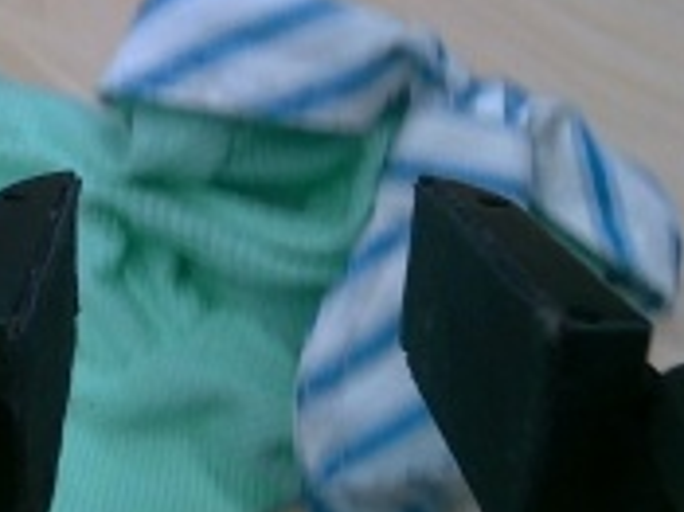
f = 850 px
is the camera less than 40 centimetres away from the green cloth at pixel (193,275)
yep
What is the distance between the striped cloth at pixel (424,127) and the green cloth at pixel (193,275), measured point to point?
~6.1 centimetres
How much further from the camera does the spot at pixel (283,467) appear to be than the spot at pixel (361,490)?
~3.7 centimetres
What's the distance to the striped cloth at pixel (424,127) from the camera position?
~17.8 centimetres
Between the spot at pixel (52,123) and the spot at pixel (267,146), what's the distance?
~6.1 centimetres
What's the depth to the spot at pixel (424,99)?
~18.2 centimetres
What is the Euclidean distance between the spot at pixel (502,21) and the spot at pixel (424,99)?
~8.4 centimetres
